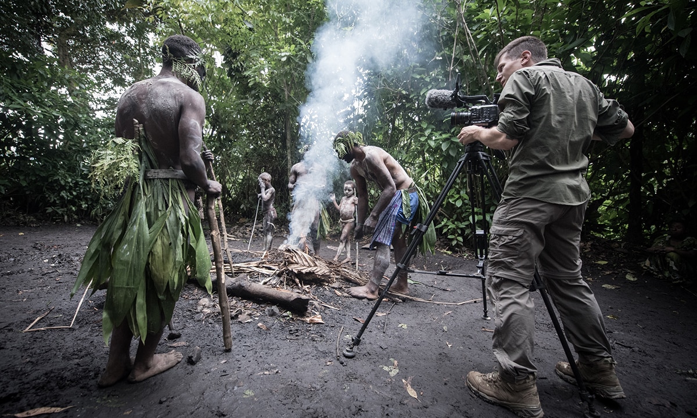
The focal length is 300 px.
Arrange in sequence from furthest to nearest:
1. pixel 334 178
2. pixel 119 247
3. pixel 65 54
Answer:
pixel 65 54 → pixel 334 178 → pixel 119 247

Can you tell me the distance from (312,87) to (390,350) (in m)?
6.99

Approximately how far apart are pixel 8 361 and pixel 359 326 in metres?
2.47

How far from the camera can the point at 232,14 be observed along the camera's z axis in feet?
20.5

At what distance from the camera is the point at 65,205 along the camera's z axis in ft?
24.2

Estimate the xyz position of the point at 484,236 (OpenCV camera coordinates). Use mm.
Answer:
(1171, 238, 2574)

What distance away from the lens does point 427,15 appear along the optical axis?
20.6 ft

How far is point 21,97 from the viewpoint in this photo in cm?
628

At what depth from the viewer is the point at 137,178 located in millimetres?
1836

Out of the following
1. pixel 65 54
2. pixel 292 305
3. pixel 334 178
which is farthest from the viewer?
pixel 65 54

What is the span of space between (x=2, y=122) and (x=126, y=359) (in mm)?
8012

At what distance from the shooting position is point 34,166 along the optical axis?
6816mm

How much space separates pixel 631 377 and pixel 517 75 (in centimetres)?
224

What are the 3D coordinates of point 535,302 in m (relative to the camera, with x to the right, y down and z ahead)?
(2.36, 1.18, 3.76)

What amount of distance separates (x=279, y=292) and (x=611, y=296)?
168 inches

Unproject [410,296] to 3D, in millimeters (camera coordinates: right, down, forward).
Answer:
(771, 1090, 3719)

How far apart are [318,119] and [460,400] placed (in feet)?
24.3

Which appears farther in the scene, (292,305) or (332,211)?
(332,211)

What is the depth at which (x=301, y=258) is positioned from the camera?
13.1ft

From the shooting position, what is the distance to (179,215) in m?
1.85

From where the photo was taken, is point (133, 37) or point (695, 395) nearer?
point (695, 395)

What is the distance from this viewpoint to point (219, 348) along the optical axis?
7.37ft

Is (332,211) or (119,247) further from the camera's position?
(332,211)
